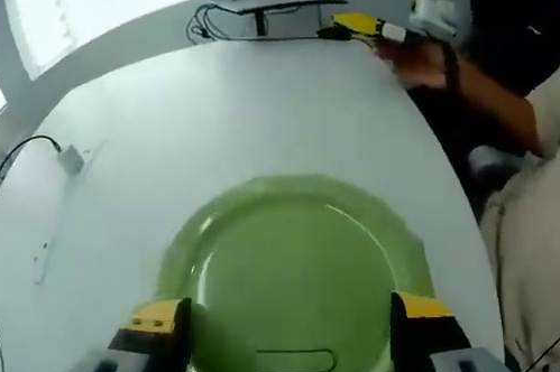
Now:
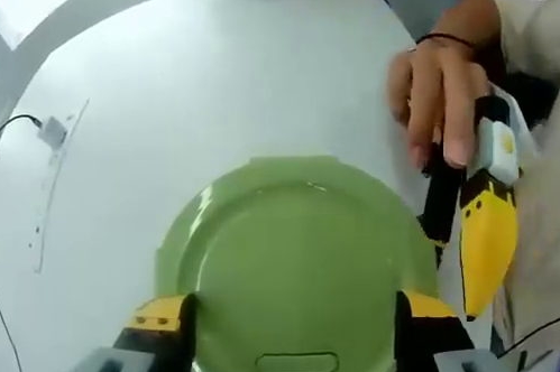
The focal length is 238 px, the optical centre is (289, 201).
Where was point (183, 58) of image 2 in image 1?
[196, 103]
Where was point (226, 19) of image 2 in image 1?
[233, 71]
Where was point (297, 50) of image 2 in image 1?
[297, 96]
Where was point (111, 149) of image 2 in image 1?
[127, 176]
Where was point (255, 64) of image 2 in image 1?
[260, 108]
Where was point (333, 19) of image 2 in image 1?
[328, 68]
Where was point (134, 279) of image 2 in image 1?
[137, 289]
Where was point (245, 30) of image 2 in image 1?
[250, 80]
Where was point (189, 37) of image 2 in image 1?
[201, 86]
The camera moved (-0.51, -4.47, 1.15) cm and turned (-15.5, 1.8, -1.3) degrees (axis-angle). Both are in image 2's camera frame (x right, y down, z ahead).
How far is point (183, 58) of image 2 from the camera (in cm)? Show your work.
Same point in image 1: (196, 103)
Lens distortion: too large to triangulate
Depth by eye ≈ 28.2 cm
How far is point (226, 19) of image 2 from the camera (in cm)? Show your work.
Same point in image 1: (233, 71)
Lens distortion: too large to triangulate
Depth by eye ≈ 31.9 cm
